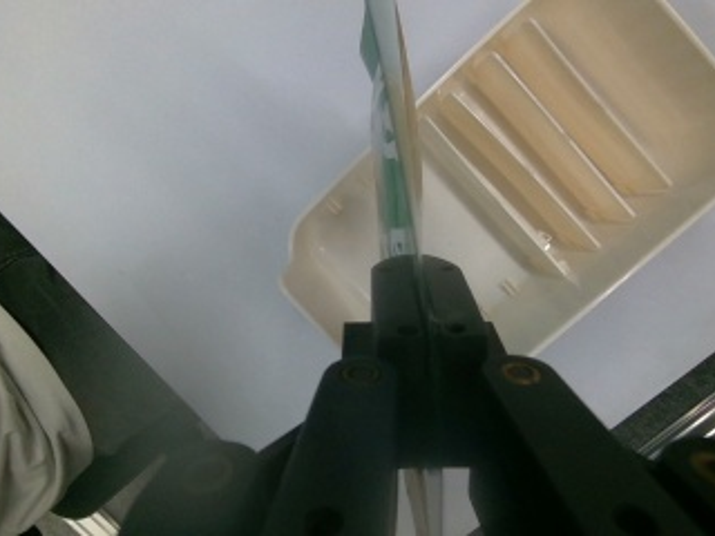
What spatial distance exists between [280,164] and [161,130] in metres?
0.09

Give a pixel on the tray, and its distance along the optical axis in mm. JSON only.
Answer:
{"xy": [568, 211], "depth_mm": 316}

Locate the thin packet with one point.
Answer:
(396,144)

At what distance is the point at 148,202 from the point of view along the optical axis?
35.4cm

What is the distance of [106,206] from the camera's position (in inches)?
14.08

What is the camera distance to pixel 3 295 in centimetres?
49.2

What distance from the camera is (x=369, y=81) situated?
1.066 feet

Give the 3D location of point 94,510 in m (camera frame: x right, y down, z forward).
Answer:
(-0.332, 0.307, 0.620)

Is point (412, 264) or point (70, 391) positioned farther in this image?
point (70, 391)

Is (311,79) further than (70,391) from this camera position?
No

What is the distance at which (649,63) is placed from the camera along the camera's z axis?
0.859 feet

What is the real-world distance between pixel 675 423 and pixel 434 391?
50.85 inches

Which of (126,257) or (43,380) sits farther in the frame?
(43,380)

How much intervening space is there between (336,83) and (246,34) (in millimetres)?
68

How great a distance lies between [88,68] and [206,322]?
0.20 metres

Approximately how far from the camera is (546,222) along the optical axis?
12.67 inches

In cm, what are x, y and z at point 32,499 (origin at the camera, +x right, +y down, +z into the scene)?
(-33.1, 23.6, 50.1)

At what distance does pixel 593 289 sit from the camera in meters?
0.26

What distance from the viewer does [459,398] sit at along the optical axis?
8.3 cm
